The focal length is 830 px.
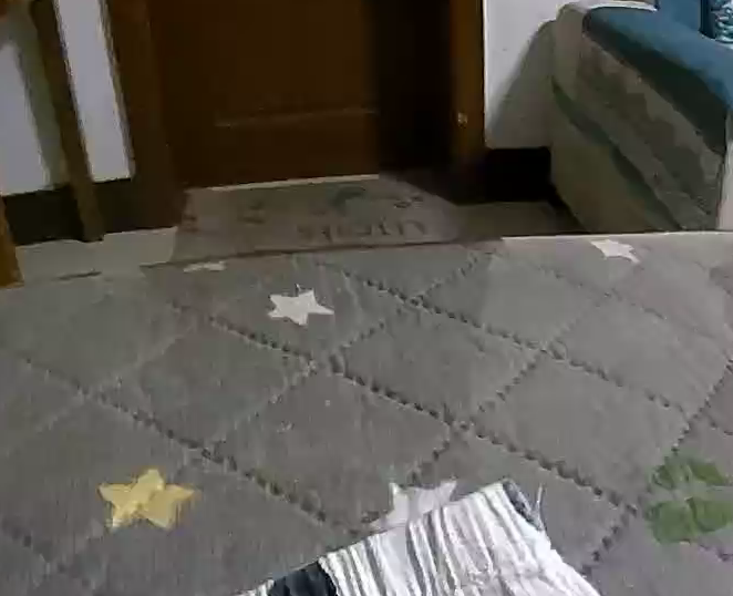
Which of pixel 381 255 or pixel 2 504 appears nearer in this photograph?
pixel 2 504

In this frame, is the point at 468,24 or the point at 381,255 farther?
the point at 468,24

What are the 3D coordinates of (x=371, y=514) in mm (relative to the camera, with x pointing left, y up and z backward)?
(-2, -56, -208)

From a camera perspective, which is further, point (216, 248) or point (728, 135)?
point (216, 248)

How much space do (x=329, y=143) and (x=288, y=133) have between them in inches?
4.64

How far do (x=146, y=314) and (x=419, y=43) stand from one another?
2.026 meters

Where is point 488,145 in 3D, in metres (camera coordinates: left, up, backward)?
(-0.324, 0.404, -2.126)

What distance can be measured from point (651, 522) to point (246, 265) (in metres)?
0.195

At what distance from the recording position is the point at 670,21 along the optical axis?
1.648 metres

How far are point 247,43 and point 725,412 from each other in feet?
6.808

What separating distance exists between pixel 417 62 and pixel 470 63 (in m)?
0.256

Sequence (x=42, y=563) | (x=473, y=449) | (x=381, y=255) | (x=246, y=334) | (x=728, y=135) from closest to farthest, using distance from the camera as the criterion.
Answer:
(x=42, y=563), (x=473, y=449), (x=246, y=334), (x=381, y=255), (x=728, y=135)

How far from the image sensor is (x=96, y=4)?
185.2 centimetres

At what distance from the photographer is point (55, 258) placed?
6.497 ft

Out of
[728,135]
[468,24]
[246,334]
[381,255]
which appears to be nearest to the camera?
[246,334]

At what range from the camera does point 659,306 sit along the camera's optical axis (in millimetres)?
303

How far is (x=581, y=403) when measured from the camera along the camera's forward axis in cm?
25.0

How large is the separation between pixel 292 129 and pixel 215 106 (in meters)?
0.221

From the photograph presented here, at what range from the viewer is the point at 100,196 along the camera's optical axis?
2079 mm

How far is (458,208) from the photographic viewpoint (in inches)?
83.17

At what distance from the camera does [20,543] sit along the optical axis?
19.8 cm

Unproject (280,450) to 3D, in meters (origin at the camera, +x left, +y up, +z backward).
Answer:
(0.024, -0.044, -0.232)

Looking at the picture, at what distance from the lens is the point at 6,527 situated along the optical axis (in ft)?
0.669
